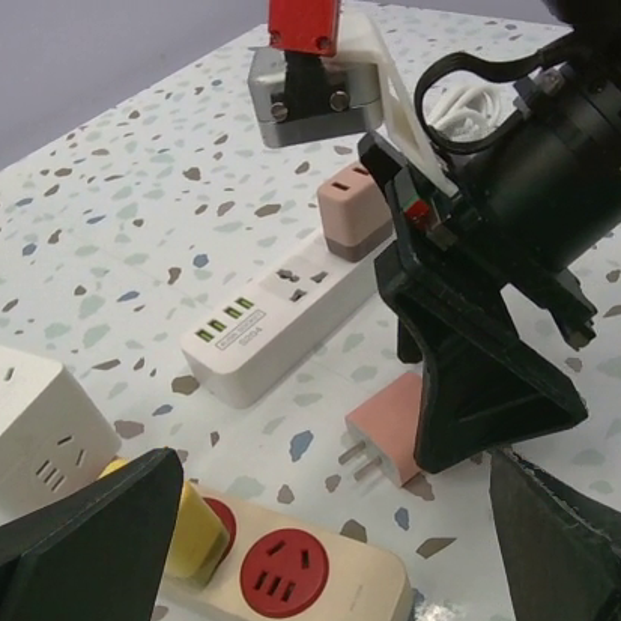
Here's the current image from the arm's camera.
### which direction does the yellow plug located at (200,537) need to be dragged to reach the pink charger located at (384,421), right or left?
right

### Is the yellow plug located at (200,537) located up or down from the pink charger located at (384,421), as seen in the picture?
down

